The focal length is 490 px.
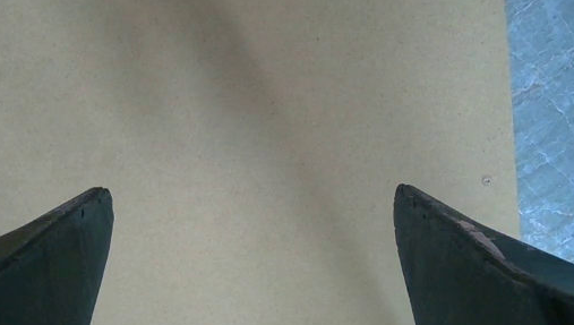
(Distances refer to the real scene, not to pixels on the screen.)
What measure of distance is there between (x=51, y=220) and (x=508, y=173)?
0.218m

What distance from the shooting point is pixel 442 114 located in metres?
0.235

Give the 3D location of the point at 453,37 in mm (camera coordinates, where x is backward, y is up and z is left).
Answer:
(-219, 56, -74)

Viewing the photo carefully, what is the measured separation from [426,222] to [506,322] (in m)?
0.039

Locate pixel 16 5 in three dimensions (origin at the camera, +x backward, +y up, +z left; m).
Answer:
(-0.196, 0.067, 0.115)

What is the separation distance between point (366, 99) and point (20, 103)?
0.158 m

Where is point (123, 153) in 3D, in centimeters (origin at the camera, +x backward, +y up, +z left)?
(-22.9, 0.4, 7.8)

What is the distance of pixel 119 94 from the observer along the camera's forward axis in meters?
0.216

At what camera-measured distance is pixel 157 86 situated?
21.6 cm

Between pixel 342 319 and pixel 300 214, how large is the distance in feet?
0.243

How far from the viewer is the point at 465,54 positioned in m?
0.223

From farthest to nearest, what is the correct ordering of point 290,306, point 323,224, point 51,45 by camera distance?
point 290,306, point 323,224, point 51,45

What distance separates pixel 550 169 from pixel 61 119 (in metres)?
0.240

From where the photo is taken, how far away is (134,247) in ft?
0.825

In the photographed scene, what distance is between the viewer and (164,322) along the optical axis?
0.274m

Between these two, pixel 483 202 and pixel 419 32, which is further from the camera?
pixel 483 202

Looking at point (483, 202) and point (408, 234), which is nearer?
point (408, 234)

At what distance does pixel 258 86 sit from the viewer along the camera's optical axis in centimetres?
22.1

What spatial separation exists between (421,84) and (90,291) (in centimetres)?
16.7

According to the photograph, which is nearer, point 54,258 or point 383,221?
point 54,258

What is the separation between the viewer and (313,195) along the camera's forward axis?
247mm

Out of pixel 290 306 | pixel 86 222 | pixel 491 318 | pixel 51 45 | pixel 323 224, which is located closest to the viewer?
pixel 491 318

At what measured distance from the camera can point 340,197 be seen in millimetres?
249
